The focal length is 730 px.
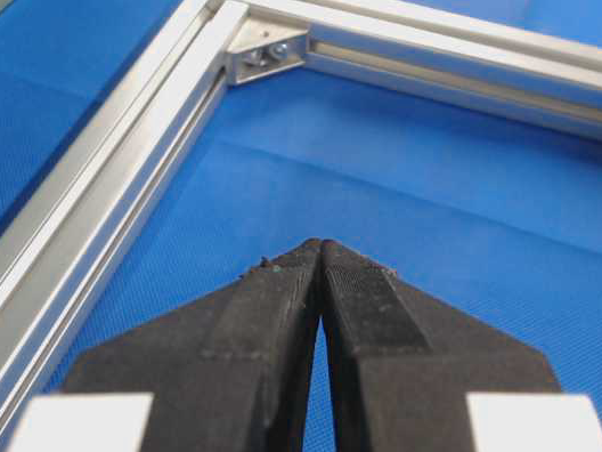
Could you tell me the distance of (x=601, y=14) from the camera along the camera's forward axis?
39.3cm

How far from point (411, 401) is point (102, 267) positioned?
0.208 m

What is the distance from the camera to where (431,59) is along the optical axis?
0.326m

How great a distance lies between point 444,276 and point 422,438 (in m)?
0.214

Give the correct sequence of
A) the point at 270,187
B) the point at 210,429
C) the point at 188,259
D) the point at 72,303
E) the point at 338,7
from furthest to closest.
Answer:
the point at 338,7 > the point at 270,187 > the point at 188,259 > the point at 72,303 > the point at 210,429

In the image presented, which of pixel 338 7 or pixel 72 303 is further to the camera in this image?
pixel 338 7

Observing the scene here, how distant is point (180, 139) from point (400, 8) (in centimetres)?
12.2

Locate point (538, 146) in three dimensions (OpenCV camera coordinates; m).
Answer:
(0.106, -0.035, 0.322)

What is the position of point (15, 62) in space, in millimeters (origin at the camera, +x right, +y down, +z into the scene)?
(-134, -77, 341)

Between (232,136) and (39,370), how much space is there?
13.1cm

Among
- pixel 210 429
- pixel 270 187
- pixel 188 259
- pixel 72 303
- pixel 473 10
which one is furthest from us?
pixel 473 10

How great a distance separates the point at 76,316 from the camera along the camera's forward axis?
0.247 m

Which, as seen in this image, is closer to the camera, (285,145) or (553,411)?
(553,411)

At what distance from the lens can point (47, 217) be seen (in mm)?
256

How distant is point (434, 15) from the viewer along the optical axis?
33.6cm

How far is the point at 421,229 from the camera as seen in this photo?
288 millimetres

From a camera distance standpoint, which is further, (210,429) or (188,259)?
(188,259)

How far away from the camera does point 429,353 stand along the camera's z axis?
7.9 centimetres

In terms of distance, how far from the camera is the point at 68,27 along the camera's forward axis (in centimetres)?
36.0

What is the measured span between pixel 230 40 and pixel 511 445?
0.942 ft

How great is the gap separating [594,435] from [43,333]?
20.2cm

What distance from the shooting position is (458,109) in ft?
1.103

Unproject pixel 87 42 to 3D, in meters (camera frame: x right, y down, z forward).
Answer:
(-0.104, -0.089, 0.353)
